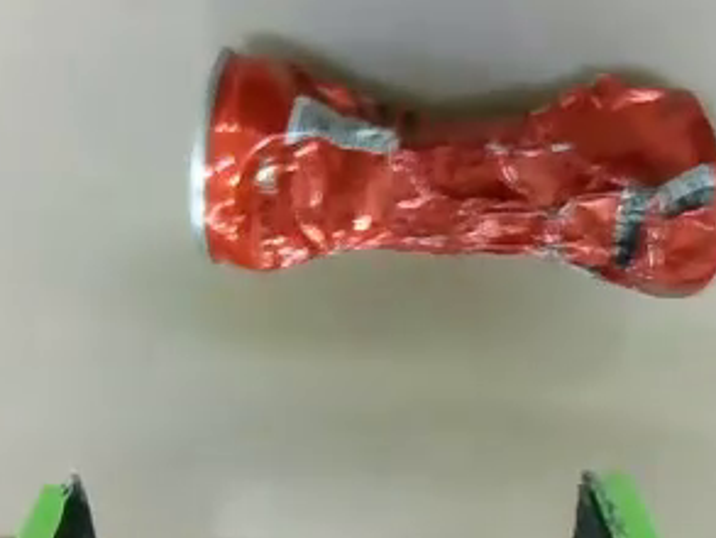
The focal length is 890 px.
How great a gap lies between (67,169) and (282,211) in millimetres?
81

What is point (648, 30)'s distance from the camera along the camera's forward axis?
0.220 meters

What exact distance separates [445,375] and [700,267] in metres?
0.086

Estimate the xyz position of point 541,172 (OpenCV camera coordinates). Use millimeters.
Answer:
(40, -21, 188)

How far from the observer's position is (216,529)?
27.1 cm

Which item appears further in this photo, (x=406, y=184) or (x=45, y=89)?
(x=45, y=89)

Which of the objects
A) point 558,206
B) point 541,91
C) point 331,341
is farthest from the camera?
point 331,341

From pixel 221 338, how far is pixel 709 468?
0.156 m

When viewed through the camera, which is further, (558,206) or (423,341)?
(423,341)

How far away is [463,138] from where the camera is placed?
197 mm

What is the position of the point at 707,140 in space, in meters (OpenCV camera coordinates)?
(0.080, -0.029, 0.190)

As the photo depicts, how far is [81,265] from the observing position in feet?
0.807

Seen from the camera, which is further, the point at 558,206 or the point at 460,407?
the point at 460,407

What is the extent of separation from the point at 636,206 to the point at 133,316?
143 millimetres

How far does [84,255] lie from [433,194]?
110 mm

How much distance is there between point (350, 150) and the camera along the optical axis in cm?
18.9

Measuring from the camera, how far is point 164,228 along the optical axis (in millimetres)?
242

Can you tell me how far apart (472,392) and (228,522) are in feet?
0.289

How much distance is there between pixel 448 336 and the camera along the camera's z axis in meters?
0.248

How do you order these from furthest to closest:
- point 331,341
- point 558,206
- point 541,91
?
point 331,341 → point 541,91 → point 558,206

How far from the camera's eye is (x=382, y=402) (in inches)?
10.05

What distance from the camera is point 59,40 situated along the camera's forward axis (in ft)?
0.743

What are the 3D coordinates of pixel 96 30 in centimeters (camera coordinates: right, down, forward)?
(-7.0, -6.4, 22.5)
